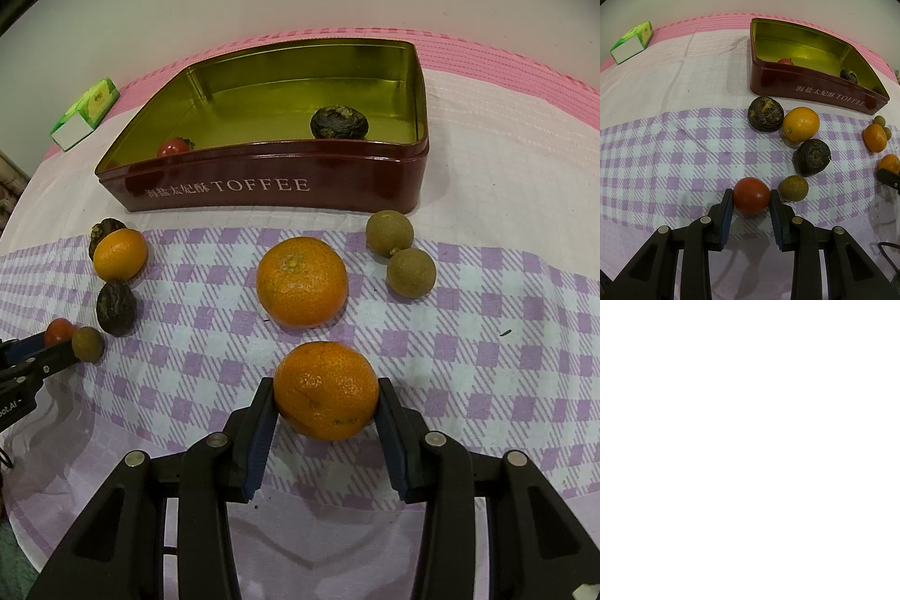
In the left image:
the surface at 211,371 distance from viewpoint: 0.14 m
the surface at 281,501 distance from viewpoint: 0.11 m
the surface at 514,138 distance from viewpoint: 0.16 m
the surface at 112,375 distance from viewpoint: 0.16 m
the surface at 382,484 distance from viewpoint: 0.10 m
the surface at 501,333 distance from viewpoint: 0.12 m
